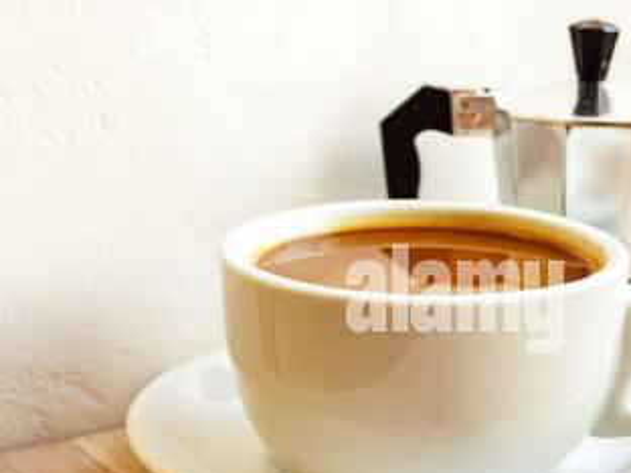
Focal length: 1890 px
Say how far the cup rim @ (310, 215) is from the white coffee cup @ (437, 374). Answer in m.

My estimate is 0.097 meters.

distance camera pixel (310, 306)
Answer in m.

The camera is 0.532 meters from pixel (310, 306).

For pixel (21, 459) and pixel (324, 387), which is farther from the camera?

Pixel (21, 459), it's more distant.

